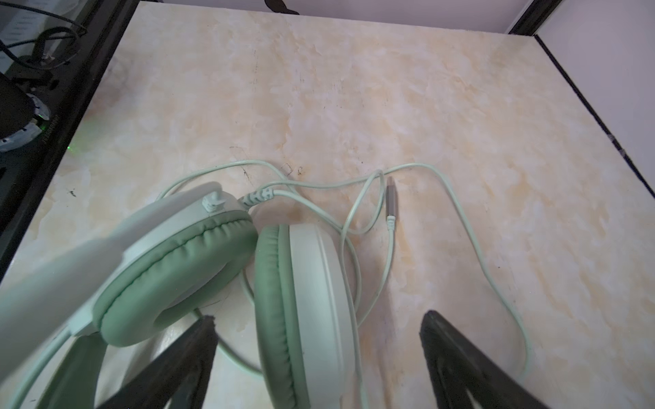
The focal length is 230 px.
How far into the scene is pixel (x=218, y=212), counting from the camera in centimetres? -> Relative to the camera, pixel (x=218, y=212) sits at a depth of 13.8cm.
Estimate the distance between the camera and pixel (x=303, y=164). Give it in centimetres. -> The range from the camera to pixel (x=303, y=164) is 26.2cm.
Tell me the distance from the camera to pixel (x=449, y=203). Give it in centimetres. -> In this image, the depth of pixel (x=449, y=203) is roughly 26.1cm.
If I'm looking through this camera, how far away is pixel (x=83, y=162) in centimetres? -> The image puts pixel (x=83, y=162) at a depth of 23.5cm.
what is distance between pixel (x=250, y=391) and pixel (x=303, y=164)
Give it in centimetres. -> The real-world distance between pixel (x=250, y=391) and pixel (x=303, y=164) is approximately 19.5cm.
In this photo, does pixel (x=228, y=27) lie less than 50cm from the point the shot was taken from? -> Yes
